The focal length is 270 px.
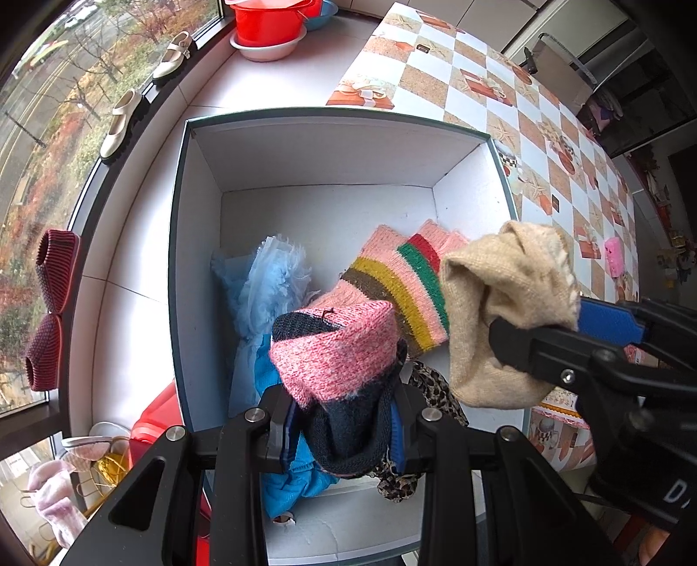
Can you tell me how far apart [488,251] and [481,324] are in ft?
0.097

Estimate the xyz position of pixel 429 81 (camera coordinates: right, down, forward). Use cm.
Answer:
(11.6, -28.7, 25.5)

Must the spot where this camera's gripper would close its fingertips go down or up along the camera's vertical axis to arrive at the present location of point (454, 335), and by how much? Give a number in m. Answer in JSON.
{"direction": "up", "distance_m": 0.021}

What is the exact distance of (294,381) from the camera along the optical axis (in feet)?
0.272

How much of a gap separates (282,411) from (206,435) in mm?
28

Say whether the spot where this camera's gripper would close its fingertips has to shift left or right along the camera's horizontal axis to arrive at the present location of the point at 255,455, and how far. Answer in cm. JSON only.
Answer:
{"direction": "left", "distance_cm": 2.4}

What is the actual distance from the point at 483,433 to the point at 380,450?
3.6 cm

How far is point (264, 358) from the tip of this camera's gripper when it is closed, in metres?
0.051

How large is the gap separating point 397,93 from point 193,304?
0.307 m

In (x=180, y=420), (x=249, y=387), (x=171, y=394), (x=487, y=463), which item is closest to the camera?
(x=487, y=463)

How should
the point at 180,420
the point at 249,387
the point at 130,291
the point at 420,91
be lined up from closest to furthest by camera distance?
the point at 249,387 < the point at 420,91 < the point at 180,420 < the point at 130,291

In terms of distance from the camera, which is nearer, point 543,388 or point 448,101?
point 543,388

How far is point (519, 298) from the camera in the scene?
0.072 m

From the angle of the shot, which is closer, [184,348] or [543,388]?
[543,388]

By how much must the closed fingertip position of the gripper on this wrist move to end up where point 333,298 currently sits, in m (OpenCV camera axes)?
(-0.005, -0.034, 0.058)

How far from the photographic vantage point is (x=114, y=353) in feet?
2.095

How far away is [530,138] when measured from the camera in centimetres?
28.5

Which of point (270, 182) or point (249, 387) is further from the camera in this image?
point (270, 182)

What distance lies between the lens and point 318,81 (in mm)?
818

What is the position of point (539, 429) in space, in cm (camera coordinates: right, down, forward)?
(26.5, 17.6, 25.2)

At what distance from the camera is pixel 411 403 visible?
0.084m

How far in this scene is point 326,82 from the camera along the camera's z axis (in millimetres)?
824

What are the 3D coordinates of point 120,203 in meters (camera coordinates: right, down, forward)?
(-0.718, -0.303, 0.606)

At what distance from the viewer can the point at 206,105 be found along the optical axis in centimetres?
73.7

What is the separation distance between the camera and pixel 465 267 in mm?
80

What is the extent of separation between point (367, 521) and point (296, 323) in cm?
17.6

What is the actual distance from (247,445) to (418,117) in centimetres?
18.5
